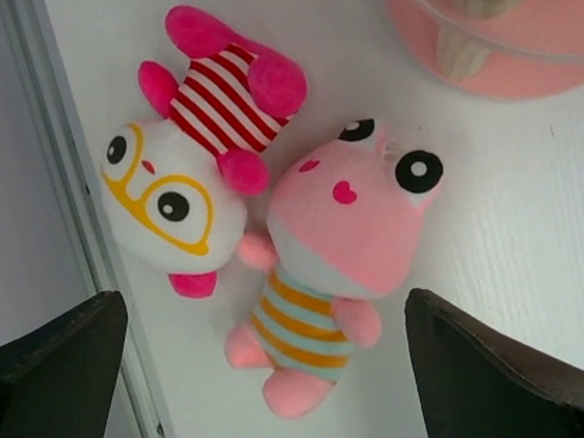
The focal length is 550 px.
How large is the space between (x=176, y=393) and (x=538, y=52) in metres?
0.39

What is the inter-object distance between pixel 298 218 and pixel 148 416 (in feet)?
0.94

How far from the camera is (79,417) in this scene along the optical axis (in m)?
0.11

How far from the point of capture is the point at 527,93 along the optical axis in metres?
0.36

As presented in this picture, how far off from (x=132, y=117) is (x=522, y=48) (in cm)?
33.0

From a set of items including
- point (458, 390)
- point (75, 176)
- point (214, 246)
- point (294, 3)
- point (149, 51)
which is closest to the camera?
point (458, 390)

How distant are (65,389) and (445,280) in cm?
33.9

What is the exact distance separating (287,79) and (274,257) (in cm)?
12.8

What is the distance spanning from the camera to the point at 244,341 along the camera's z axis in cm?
39.8

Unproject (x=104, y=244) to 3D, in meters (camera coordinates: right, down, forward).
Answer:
(-0.173, 0.024, 0.496)

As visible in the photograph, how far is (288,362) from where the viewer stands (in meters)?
0.37

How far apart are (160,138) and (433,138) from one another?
0.19 meters

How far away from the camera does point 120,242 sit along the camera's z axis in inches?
15.39

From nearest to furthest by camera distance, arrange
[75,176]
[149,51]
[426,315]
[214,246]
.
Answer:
[426,315], [214,246], [149,51], [75,176]

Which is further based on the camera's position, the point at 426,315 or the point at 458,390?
the point at 426,315

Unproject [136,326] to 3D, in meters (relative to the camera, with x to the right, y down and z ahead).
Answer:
(-0.141, 0.098, 0.489)

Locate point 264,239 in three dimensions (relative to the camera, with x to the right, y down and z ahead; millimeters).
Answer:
(-21, 15, 403)

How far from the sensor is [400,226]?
0.34m

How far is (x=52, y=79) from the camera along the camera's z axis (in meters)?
0.49

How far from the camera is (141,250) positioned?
15.21 inches

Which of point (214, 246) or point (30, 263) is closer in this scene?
point (214, 246)

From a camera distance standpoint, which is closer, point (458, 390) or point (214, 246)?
point (458, 390)

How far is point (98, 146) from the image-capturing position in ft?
1.52
